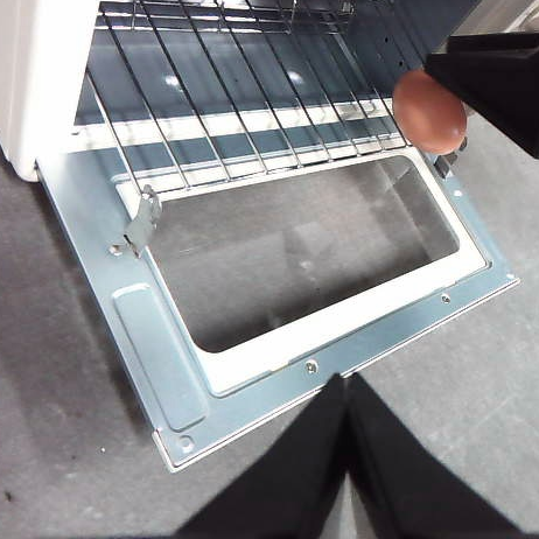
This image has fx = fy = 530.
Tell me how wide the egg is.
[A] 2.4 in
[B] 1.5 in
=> B
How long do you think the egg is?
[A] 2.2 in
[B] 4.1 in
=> A
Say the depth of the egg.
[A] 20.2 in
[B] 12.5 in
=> B
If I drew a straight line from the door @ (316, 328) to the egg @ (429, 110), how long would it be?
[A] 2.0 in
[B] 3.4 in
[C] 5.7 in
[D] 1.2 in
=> C
